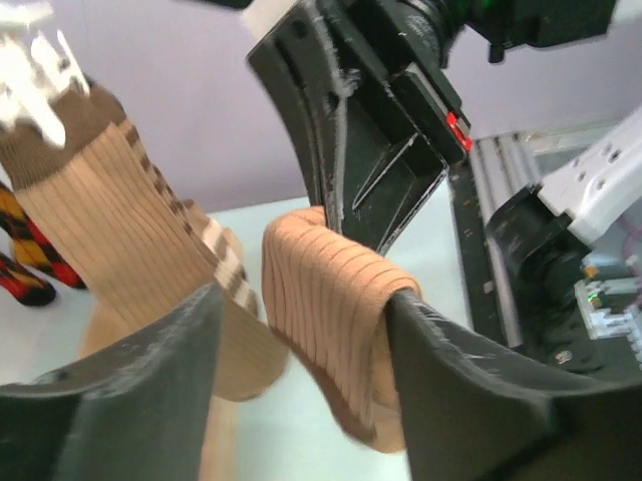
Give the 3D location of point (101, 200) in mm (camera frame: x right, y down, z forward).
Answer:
(-125, -23, 242)

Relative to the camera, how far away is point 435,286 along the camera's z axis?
578 millimetres

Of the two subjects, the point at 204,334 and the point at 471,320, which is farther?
the point at 471,320

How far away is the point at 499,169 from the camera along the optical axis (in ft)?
2.230

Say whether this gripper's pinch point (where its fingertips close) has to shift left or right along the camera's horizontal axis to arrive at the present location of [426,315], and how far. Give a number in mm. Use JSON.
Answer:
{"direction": "right", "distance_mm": 33}

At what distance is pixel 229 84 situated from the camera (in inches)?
27.17

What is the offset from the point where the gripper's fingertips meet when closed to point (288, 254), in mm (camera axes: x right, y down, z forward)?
(-7, -13, 21)

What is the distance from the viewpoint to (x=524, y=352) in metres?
0.479

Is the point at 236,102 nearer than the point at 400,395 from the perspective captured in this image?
No

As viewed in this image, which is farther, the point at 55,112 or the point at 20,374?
the point at 20,374

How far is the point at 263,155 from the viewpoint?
0.790 metres

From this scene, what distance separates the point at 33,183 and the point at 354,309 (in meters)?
0.176

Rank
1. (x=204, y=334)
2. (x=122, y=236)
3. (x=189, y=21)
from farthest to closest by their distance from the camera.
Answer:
(x=189, y=21), (x=122, y=236), (x=204, y=334)

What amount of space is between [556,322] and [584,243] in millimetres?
120

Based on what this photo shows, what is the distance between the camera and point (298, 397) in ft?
1.730

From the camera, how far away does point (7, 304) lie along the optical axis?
2.252ft

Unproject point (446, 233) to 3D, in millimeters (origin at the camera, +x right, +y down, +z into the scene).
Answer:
(182, -9, 630)

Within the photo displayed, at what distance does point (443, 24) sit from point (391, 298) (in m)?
0.174

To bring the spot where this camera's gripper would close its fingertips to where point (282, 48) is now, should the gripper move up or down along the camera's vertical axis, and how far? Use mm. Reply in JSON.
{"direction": "up", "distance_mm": 106}

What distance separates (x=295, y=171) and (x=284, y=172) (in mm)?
22

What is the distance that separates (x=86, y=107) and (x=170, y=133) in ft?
1.858

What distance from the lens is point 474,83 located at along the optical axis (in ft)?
2.165

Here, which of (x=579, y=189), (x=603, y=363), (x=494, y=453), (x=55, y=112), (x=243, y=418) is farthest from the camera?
(x=243, y=418)

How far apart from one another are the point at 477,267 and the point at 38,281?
0.599 m

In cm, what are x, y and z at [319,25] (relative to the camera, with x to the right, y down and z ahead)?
(-0.1, -8.9, 17.9)

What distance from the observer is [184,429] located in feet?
0.319

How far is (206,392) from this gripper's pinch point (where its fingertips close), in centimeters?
4.7
